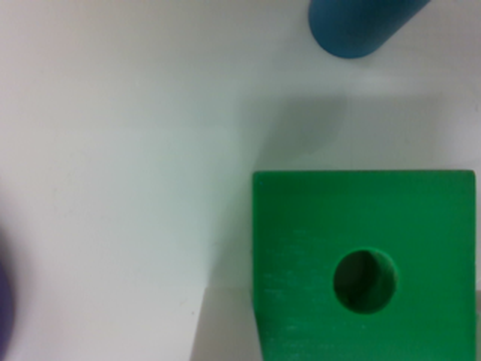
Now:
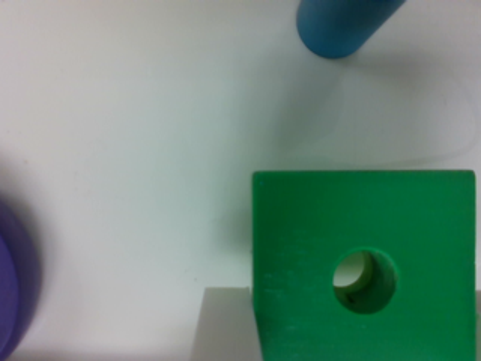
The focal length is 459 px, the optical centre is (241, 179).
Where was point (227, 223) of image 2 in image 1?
[228, 245]
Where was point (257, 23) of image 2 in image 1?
[262, 20]
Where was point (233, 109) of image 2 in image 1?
[235, 116]
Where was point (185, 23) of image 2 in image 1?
[181, 19]
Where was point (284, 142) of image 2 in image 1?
[293, 153]
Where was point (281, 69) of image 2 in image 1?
[289, 72]
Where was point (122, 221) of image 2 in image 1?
[108, 244]
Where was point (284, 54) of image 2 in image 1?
[293, 55]
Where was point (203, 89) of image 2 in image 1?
[201, 94]
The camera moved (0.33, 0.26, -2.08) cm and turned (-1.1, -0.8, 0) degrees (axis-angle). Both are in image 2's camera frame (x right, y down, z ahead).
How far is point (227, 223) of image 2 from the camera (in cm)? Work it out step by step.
In image 1: (228, 245)
Lens distortion: small
Without the rotation = (228, 245) rotated by (1.1, 0.8, 0) degrees = (234, 236)
Shift in y = 236 − 223 = 13 px
Pixels from centre = 236 − 179 = 57 px
Depth = (focal length × move down − pixels from centre × move ahead) / shift = (459 × 0.26 − 57 × (-2.08)) / 13 = (119.34 − (-118.56)) / 13 = 237.9 / 13 = 18.3 cm
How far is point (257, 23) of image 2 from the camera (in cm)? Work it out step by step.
In image 1: (262, 20)
Lens distortion: small
Without the rotation = (262, 20) rotated by (1.1, 0.8, 0) degrees = (269, 10)
Shift in y = 10 − 23 = -13 px
Pixels from centre = 10 − 179 = -169 px
Depth = (focal length × move down − pixels from centre × move ahead) / shift = (459 × 0.26 − (-169) × (-2.08)) / (-13) = (119.34 − 351.52) / (-13) = -232.18 / (-13) = 17.9 cm
